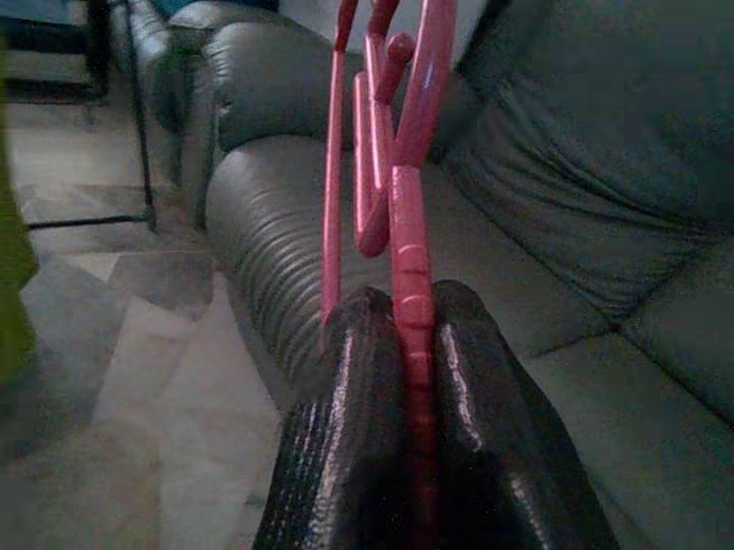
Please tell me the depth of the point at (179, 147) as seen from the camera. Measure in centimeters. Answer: 114.0
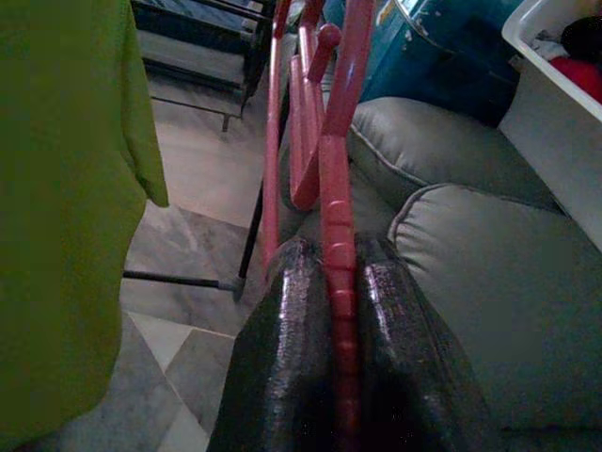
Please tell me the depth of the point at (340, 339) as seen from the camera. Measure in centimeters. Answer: 7.2
